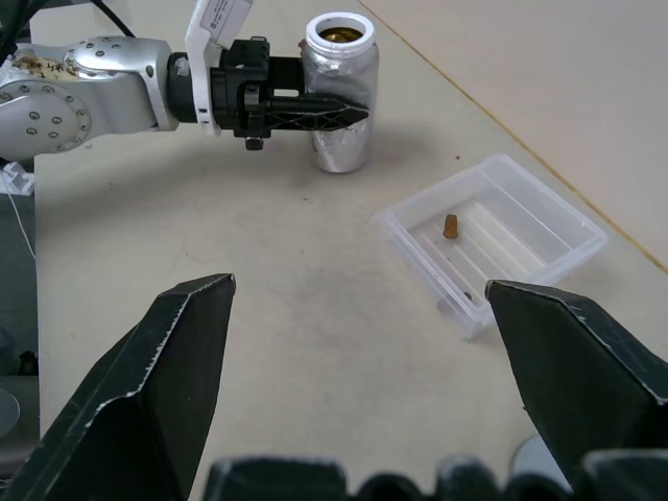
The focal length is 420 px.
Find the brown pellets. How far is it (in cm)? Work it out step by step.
Location: (340, 34)
Edges: (319, 34), (361, 34)
Size in pixels = 361 - 319 = 42 px
Real size ~ 2.9 cm
Depth = focal length * real size / size in pixels = 420 * 2.9 / 42 = 29.0 cm
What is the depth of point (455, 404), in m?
0.233
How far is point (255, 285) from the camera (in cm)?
28.7
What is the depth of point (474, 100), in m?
0.392
